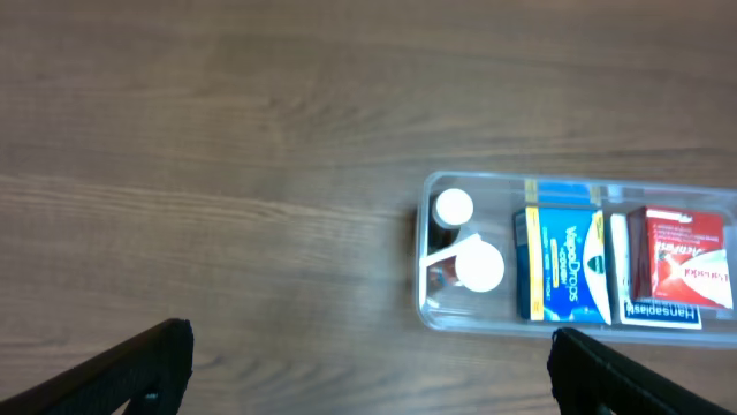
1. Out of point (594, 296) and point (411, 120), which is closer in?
Should be point (594, 296).
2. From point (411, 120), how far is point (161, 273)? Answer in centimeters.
31.6 cm or so.
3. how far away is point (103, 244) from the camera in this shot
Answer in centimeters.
It's roughly 38.4 cm from the lens.
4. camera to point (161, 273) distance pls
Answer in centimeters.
That's 38.1 cm.
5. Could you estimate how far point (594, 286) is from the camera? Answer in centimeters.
I'd say 36.5 cm.
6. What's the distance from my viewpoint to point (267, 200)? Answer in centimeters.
It's 40.4 cm away.
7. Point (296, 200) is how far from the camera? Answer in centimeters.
It's about 40.5 cm away.
